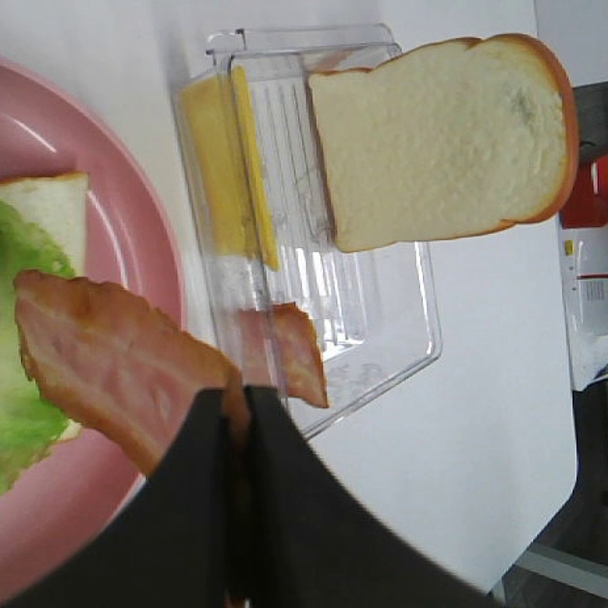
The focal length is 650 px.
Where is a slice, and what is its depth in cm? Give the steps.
Pixel: (449, 141)
Edge pixels: (323, 161), (575, 118)
Span in pixels = √((575 - 323)² + (161 - 118)²) = 256 px
Real span ≈ 13.2 cm
Distance from the camera = focal length · real span / span in pixels = 650 · 13.2 / 256 = 33.5 cm
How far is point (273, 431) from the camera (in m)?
0.098
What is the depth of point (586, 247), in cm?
192.5
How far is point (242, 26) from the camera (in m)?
0.356
